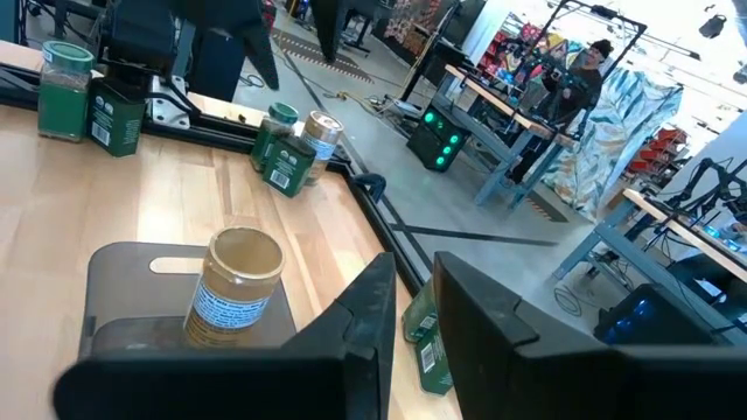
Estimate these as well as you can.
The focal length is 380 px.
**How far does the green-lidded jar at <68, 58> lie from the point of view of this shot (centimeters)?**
approximately 41.0 cm

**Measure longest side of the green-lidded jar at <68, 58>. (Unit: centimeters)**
approximately 11.2 cm

